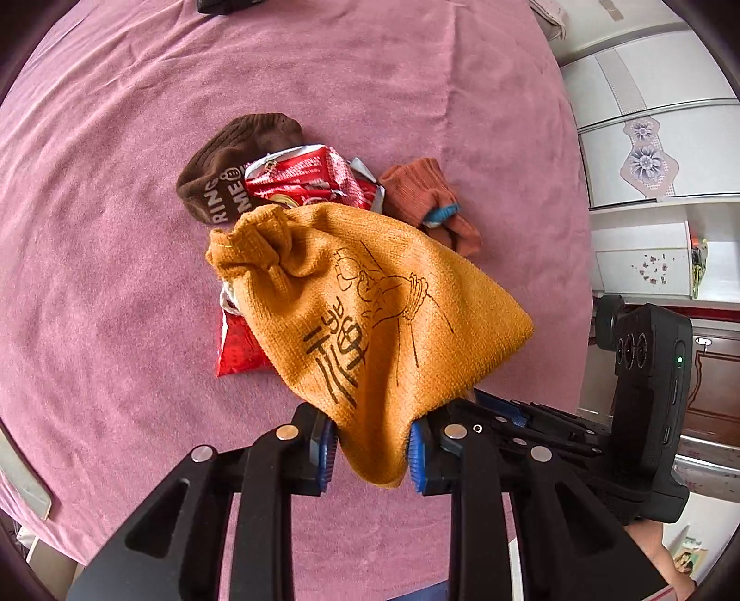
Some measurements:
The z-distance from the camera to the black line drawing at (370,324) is 96 mm.
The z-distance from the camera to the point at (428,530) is 240 mm.
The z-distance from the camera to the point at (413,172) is 186 mm.
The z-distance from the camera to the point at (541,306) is 299 mm.
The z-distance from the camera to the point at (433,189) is 189 mm.
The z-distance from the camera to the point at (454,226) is 202 mm.
